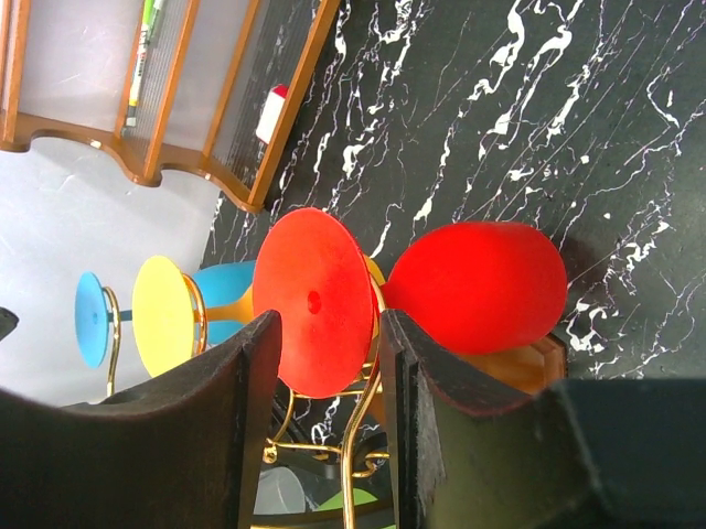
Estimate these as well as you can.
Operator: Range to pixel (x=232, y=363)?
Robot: 94 mm
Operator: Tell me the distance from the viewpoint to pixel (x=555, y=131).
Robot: 357 mm
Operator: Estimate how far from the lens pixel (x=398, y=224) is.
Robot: 470 mm
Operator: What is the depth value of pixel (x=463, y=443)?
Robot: 61 mm
